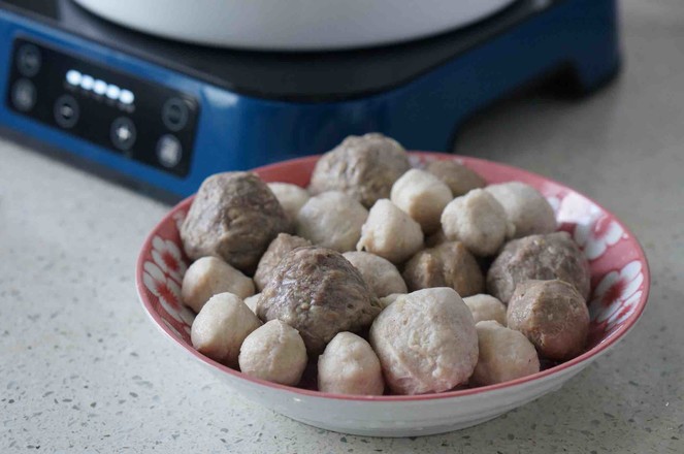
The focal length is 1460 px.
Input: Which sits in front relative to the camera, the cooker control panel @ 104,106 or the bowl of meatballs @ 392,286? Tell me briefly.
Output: The bowl of meatballs, by the look of it.
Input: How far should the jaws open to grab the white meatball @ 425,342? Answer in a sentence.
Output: That'd be about 4.1 cm.
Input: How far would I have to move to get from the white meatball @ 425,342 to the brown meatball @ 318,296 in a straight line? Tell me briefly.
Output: roughly 4.7 cm
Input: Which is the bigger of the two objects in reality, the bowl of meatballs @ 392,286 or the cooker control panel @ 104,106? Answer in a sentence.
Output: The bowl of meatballs wins.
